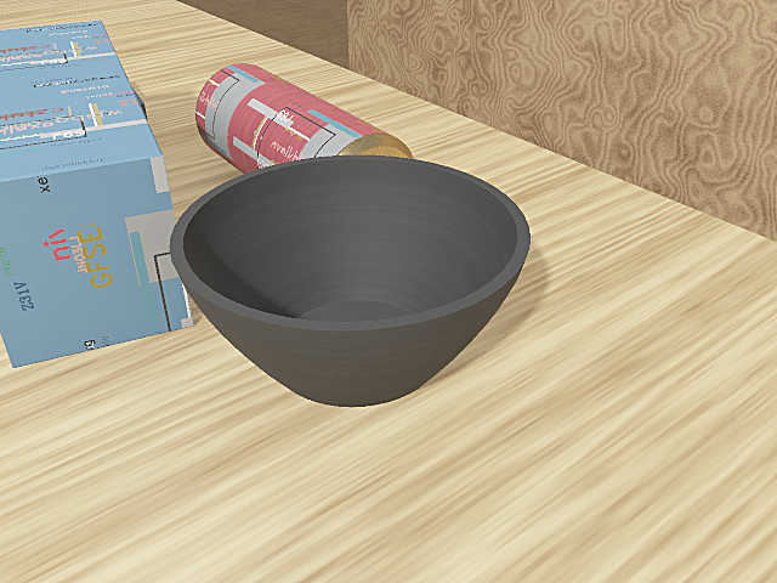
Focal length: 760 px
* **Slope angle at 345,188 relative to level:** 69 degrees
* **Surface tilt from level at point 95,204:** 90 degrees
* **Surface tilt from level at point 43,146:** 0 degrees
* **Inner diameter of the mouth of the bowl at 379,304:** 111 mm
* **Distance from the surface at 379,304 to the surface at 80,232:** 114 mm
